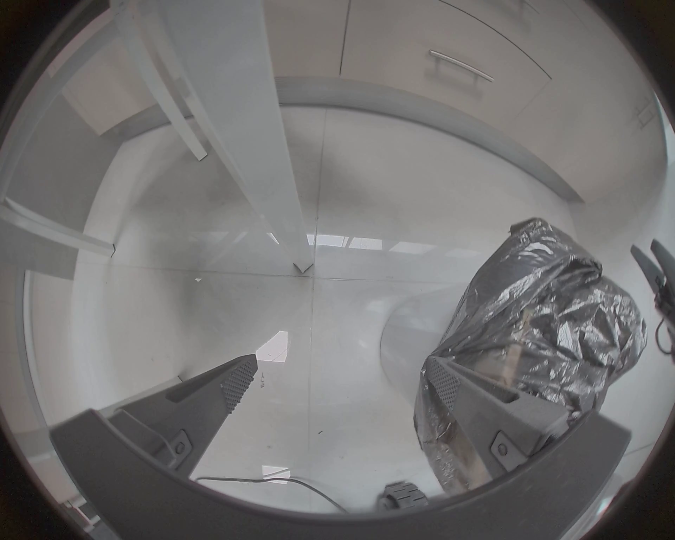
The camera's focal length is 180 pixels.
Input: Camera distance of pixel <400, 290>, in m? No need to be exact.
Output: about 0.31 m
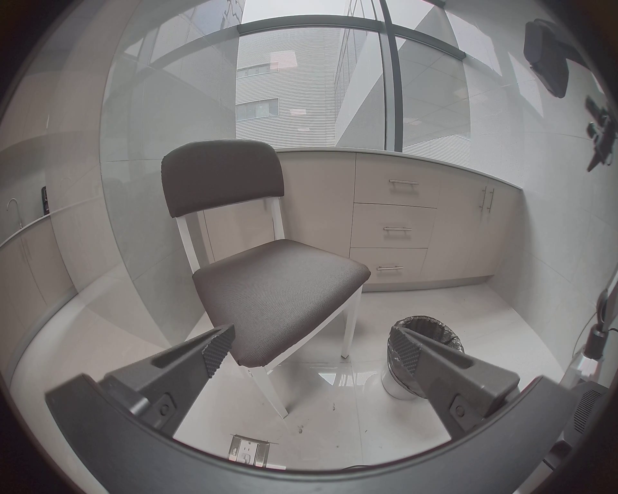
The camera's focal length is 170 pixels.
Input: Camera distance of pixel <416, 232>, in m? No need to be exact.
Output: about 0.77 m
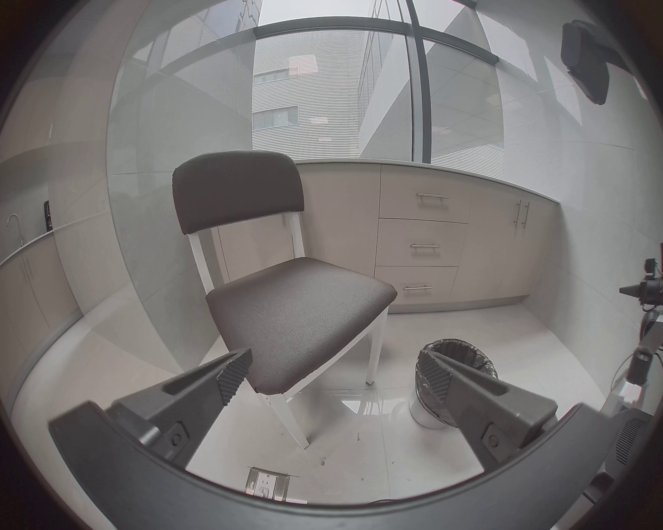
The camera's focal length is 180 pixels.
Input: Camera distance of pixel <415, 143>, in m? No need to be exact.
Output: about 1.00 m
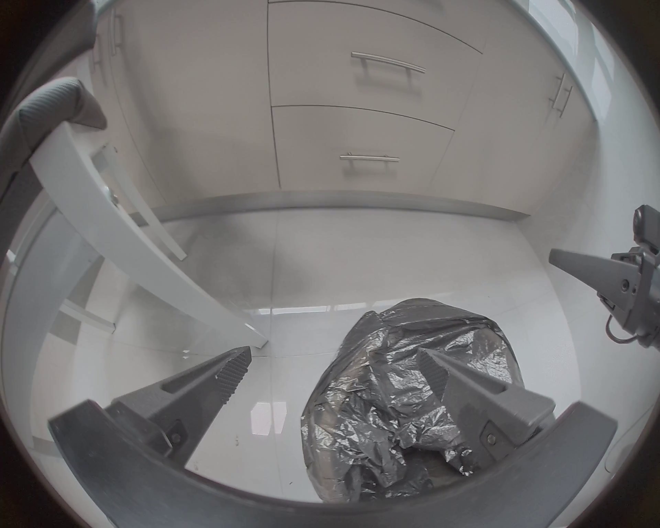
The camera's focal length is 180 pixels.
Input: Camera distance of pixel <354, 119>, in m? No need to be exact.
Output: about 0.33 m
